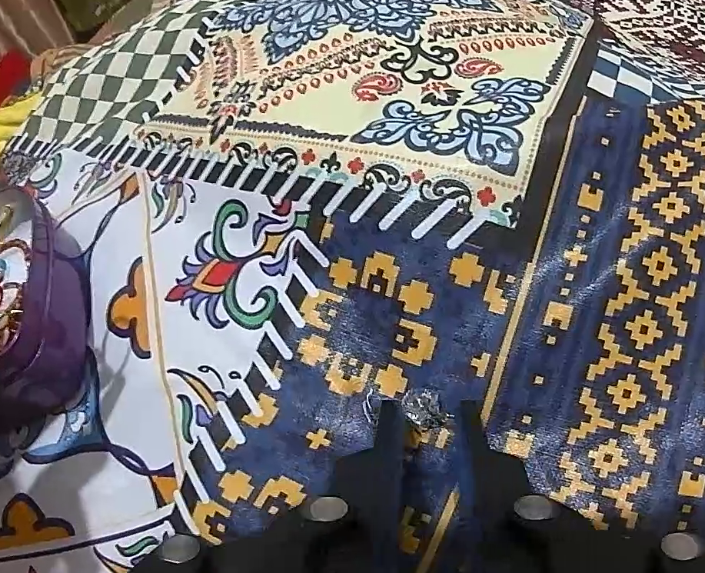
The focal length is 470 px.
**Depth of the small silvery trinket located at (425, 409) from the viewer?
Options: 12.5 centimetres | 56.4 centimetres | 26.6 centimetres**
12.5 centimetres

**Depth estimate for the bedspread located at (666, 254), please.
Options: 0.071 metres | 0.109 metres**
0.109 metres

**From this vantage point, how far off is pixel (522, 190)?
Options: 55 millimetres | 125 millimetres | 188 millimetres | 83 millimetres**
125 millimetres

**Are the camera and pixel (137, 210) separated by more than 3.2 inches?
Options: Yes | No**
Yes

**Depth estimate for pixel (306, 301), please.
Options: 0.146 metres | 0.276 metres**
0.146 metres

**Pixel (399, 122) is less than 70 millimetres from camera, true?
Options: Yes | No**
No

